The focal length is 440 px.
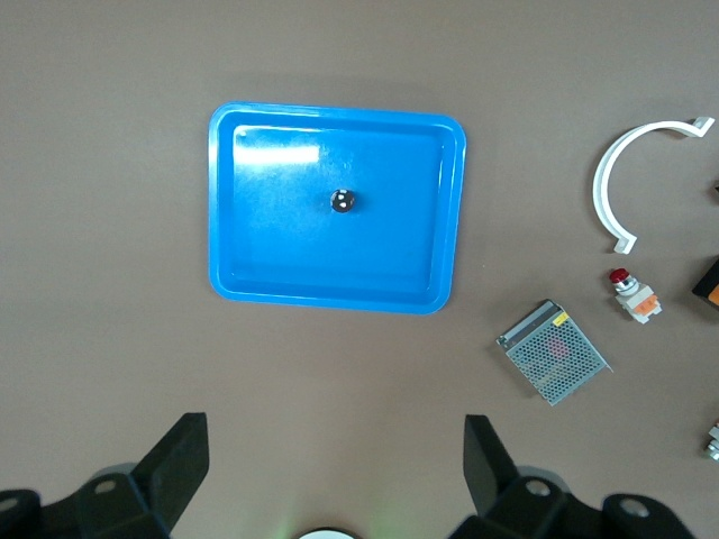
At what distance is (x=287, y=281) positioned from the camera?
629 mm

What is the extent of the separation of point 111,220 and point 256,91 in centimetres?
27.7

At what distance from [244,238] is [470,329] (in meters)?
0.353

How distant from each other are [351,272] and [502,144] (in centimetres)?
27.2

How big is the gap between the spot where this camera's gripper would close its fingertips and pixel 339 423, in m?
0.540

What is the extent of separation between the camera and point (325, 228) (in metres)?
0.613

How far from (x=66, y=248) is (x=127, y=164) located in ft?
0.514

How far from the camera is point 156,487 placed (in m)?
0.115

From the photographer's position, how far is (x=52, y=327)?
0.651m

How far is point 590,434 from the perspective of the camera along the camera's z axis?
67.3 centimetres

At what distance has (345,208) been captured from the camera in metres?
0.560

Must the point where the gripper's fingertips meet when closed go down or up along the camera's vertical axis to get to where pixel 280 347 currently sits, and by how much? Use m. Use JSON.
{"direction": "down", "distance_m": 0.047}

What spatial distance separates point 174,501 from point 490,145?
0.569 m

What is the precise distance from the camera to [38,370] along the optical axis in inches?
26.19

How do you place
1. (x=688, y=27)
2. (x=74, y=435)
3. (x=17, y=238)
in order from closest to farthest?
(x=688, y=27) < (x=17, y=238) < (x=74, y=435)

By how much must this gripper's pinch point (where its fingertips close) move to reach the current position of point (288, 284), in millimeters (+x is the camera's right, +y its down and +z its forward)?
(-97, -47, 463)

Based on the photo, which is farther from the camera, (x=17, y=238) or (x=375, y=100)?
(x=17, y=238)

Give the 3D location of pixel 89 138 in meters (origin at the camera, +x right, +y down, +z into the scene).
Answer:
(-0.377, -0.187, 0.595)

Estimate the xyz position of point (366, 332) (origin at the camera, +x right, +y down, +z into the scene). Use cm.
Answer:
(0.6, 8.7, 64.5)

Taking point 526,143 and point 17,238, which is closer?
point 526,143

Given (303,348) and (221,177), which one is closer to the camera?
(221,177)

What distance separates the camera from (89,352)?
659 mm

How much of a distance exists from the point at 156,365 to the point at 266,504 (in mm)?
289

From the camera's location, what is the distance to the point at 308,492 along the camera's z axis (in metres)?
0.702

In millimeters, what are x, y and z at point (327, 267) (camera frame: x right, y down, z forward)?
(-51, -9, 625)

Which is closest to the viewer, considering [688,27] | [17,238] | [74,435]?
[688,27]

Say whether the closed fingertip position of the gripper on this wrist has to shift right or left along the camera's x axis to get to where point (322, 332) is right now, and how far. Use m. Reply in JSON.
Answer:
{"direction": "left", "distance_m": 0.049}
